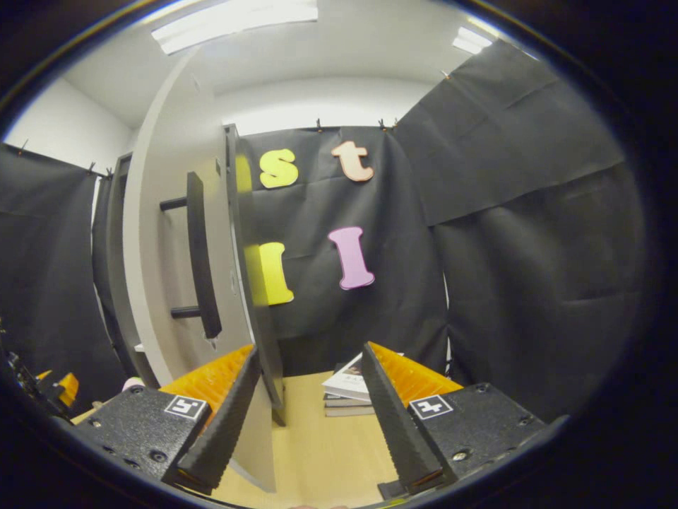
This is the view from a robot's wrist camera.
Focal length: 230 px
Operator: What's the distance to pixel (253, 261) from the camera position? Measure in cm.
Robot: Measured from the camera, pixel (253, 261) is 56.4 cm away.
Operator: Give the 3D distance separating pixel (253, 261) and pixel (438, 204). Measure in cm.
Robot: The estimated distance from pixel (438, 204) to pixel (253, 261) is 82.4 cm.
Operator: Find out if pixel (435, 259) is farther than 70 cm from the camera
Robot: yes
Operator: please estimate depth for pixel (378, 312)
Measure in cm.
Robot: The camera is separated from pixel (378, 312) by 100.1 cm.
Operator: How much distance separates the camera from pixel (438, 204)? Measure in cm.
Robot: The distance between the lens and pixel (438, 204) is 94.1 cm.
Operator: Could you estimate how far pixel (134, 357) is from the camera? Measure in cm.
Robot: The z-distance from the camera to pixel (134, 357) is 36.2 cm.
